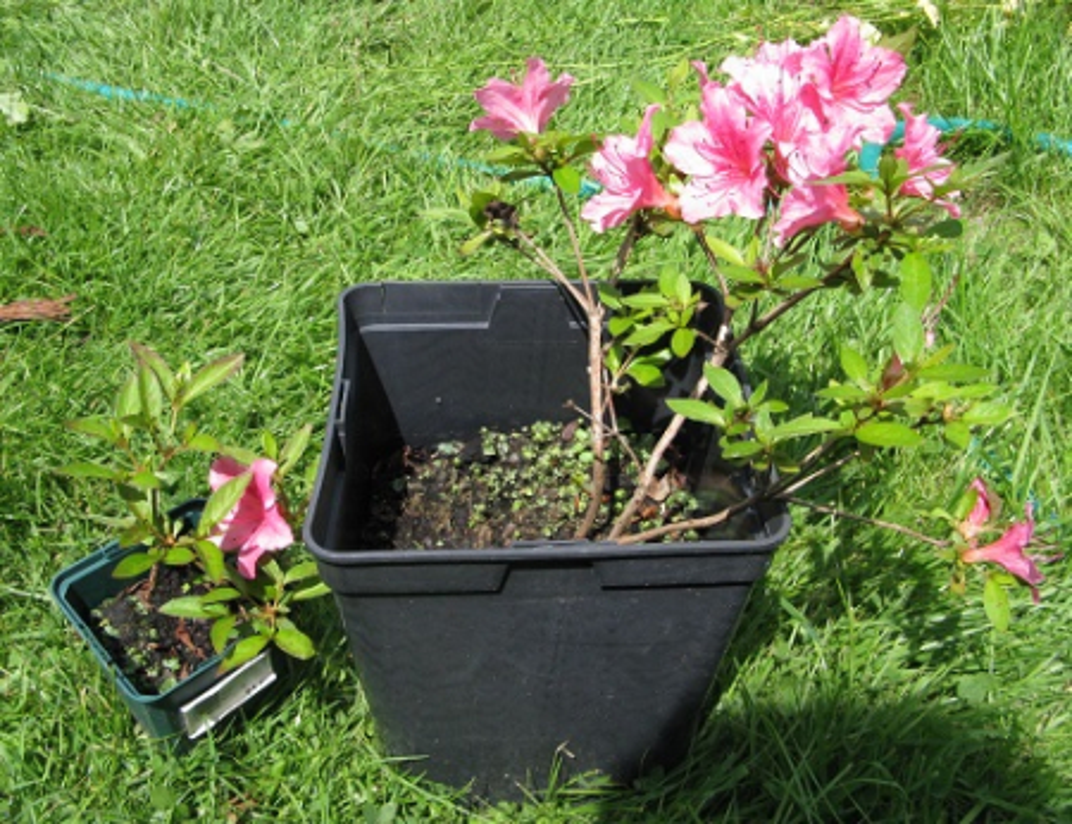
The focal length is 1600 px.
3D dist the large black plastic pot at pixel [515, 606] to the azalea plant at pixel [758, 270] ... 8.1 inches
the pink flower cluster at pixel [751, 136] depth estimate ... 28.8 inches
depth to the large black plastic pot at pixel [515, 606] ... 31.7 inches
larger camera distance the point at [708, 556] or the point at [1039, 467] ... the point at [1039, 467]
distance the pink flower cluster at pixel [751, 136] to the point at [646, 689] ... 12.1 inches
straight-line distance the point at [1, 258] to the point at [1039, 467] ... 29.8 inches
